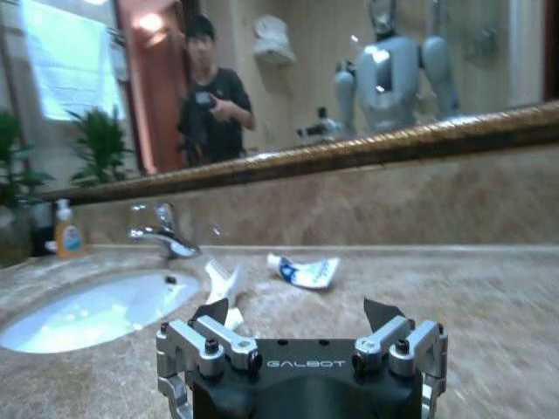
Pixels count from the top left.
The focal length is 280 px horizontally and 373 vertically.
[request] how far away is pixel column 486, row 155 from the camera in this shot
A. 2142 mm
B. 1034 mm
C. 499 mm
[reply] C
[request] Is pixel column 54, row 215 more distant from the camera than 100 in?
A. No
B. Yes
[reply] A
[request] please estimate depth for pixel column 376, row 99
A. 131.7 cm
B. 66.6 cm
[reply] A
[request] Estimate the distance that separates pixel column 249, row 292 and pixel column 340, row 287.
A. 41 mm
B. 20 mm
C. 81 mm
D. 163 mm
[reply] D
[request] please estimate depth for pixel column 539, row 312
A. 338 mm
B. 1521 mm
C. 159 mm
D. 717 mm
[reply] A
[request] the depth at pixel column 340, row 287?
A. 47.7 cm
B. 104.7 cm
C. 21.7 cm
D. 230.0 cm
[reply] A
